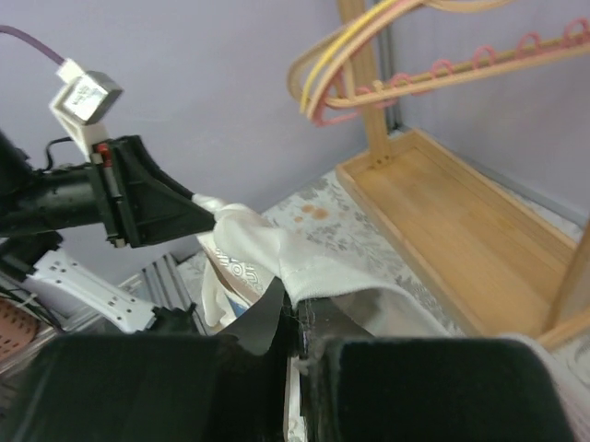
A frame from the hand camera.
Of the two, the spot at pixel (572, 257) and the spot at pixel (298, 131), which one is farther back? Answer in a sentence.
That's the spot at pixel (298, 131).
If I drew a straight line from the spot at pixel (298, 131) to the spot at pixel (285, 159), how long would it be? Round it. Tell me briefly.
3 in or so.
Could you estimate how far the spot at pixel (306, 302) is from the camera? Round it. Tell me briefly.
Around 4 in.
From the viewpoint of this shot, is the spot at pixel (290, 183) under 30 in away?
No
